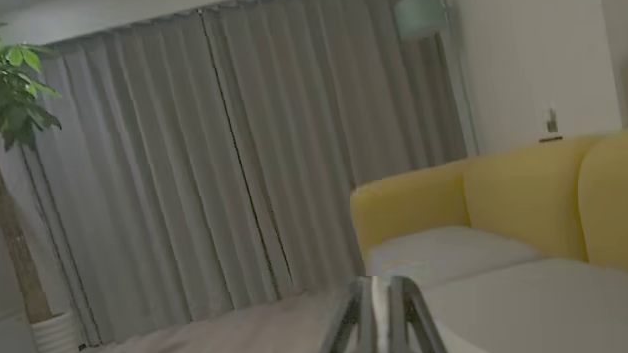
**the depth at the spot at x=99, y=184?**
351 centimetres.

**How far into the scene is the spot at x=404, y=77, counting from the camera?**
350 centimetres.

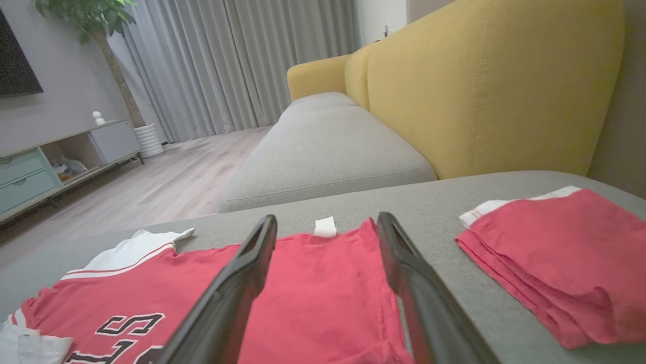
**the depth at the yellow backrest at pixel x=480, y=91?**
46 centimetres.

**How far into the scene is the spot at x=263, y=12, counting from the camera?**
297 centimetres.

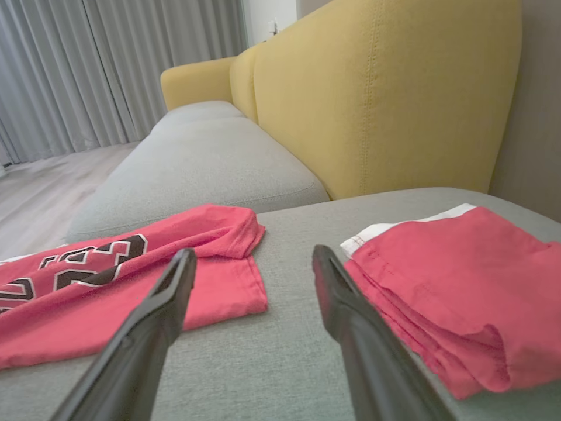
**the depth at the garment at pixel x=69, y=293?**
24 centimetres.

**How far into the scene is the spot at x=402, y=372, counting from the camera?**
6 centimetres.

